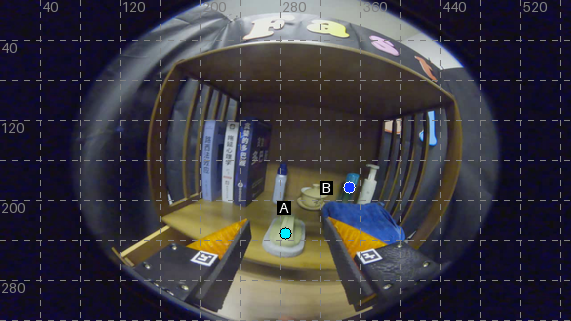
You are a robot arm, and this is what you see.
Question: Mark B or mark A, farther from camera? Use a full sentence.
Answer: From the camera's viewpoint, the farther of mark B and mark A is mark B.

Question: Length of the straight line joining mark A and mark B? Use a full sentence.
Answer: The straight-line distance between mark A and mark B is 0.265 m.

